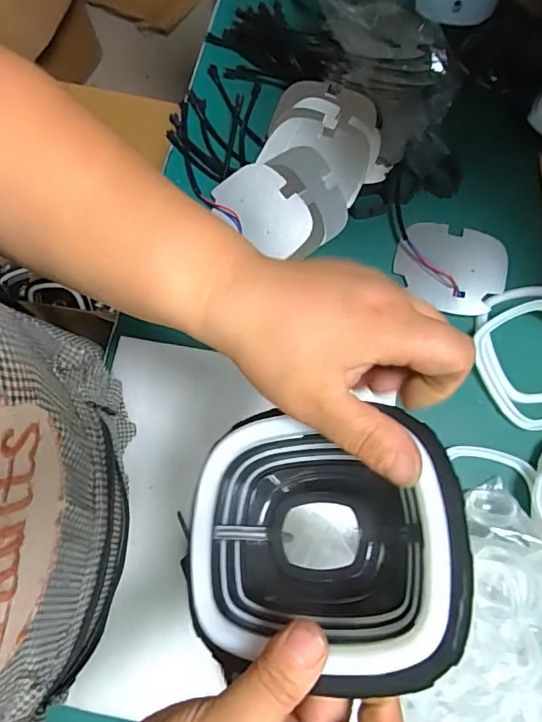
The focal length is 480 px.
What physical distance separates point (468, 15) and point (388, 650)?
72.2 cm

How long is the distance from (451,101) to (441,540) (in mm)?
568

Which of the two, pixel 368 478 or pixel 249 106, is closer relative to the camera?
pixel 368 478

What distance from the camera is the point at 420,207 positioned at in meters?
0.586

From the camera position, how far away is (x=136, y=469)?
500 millimetres

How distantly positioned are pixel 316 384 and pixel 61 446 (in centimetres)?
14.2

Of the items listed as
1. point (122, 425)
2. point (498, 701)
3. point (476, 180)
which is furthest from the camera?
point (476, 180)

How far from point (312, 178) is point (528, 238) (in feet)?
0.873

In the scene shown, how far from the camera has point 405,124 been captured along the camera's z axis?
0.590 metres

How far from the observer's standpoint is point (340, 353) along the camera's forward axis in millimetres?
217

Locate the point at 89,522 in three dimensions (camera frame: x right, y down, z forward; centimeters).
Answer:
(-11.3, 10.1, 30.2)

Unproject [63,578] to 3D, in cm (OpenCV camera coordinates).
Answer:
(-11.7, 12.3, 27.2)

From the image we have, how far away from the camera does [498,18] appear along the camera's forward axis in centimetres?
62.4

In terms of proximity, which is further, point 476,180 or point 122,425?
point 476,180

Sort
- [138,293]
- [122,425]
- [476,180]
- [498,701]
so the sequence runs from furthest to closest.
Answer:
[476,180] > [122,425] > [498,701] > [138,293]

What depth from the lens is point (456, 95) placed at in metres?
0.591

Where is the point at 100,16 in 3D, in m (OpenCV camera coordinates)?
(-0.616, -1.242, 1.741)

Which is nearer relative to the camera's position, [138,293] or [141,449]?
[138,293]

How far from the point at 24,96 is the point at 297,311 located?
0.626ft

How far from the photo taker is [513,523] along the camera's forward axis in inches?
18.01

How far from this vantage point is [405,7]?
636 mm

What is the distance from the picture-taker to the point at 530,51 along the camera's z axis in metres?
0.609

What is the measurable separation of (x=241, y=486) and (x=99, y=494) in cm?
11.1
